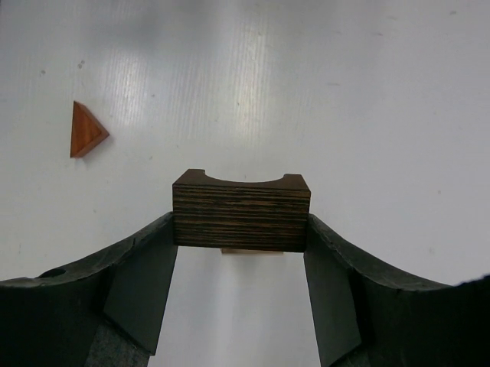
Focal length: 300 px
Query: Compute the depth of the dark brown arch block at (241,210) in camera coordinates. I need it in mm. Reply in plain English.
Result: The dark brown arch block at (241,210) lies at roughly 136 mm from the camera.
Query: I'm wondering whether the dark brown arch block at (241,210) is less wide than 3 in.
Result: Yes
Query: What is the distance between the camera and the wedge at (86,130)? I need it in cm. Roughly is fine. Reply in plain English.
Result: The wedge at (86,130) lies at roughly 31 cm from the camera.
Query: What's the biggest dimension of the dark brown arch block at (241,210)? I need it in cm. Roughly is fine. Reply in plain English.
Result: The real-world length of the dark brown arch block at (241,210) comes to approximately 6 cm.
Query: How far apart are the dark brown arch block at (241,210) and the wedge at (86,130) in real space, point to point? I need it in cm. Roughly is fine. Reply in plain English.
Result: The actual distance between the dark brown arch block at (241,210) and the wedge at (86,130) is close to 25 cm.
